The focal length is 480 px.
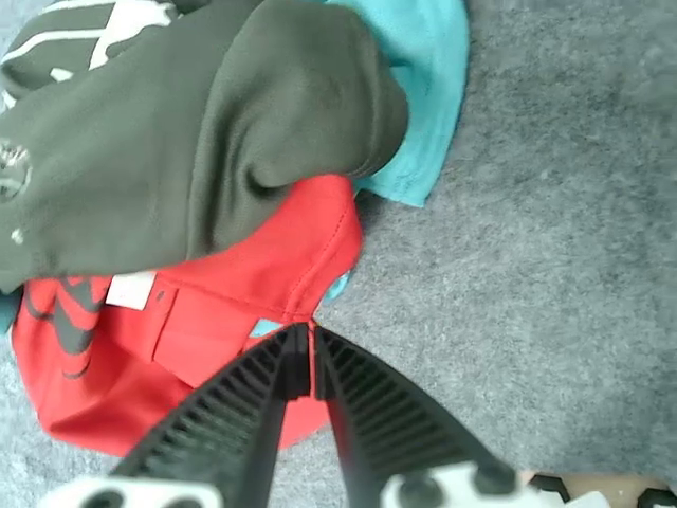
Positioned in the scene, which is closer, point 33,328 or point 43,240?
point 43,240

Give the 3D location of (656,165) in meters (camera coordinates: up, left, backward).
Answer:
(0.042, -0.149, -0.224)

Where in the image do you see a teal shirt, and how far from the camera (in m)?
(423, 64), 0.217 m

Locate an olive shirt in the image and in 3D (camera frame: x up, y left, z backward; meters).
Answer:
[213, 139], at (0.041, 0.043, -0.168)

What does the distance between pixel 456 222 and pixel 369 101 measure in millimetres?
93

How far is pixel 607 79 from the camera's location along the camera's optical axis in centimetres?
22.2

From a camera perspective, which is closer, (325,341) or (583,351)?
(325,341)

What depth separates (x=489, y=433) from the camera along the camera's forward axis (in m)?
0.26

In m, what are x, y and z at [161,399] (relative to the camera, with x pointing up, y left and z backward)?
(-0.080, 0.097, -0.265)

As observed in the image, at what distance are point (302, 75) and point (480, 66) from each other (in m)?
0.11

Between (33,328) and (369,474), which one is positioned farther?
(33,328)

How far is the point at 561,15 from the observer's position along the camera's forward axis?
0.22 meters

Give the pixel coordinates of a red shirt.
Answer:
[244,287]

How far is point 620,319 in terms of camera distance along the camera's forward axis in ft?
0.78

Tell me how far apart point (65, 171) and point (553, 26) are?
21.7 cm

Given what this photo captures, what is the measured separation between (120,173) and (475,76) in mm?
167

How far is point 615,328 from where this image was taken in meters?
0.24

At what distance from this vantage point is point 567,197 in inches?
9.18

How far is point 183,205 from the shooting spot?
174 mm

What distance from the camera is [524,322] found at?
0.24 m
